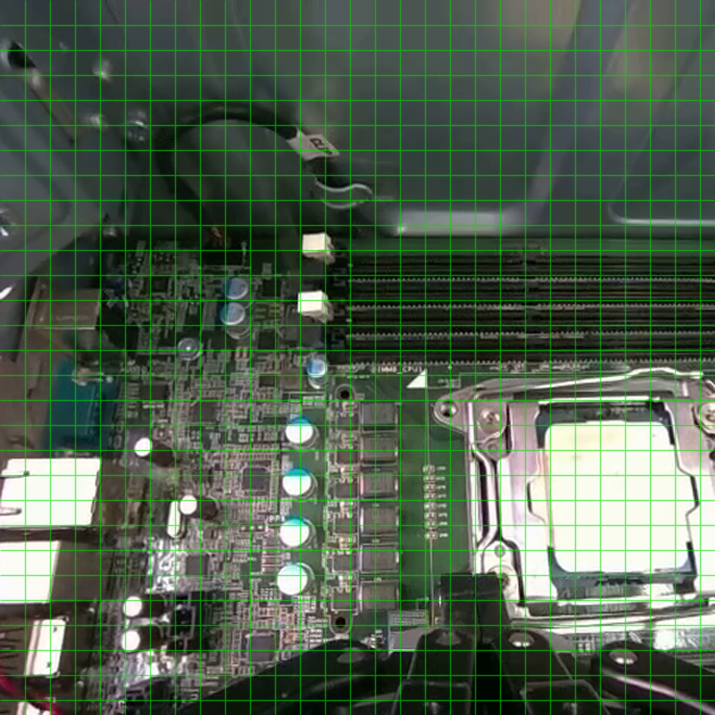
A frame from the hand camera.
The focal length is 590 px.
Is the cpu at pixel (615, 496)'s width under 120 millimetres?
Yes.
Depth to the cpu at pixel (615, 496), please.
Around 171 millimetres.
